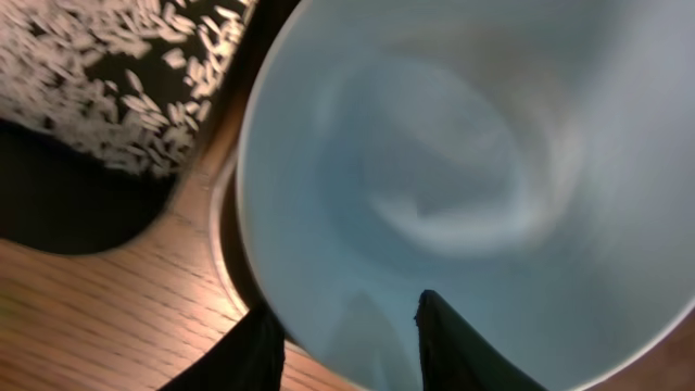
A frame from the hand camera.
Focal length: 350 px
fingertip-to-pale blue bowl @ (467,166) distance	69 mm.
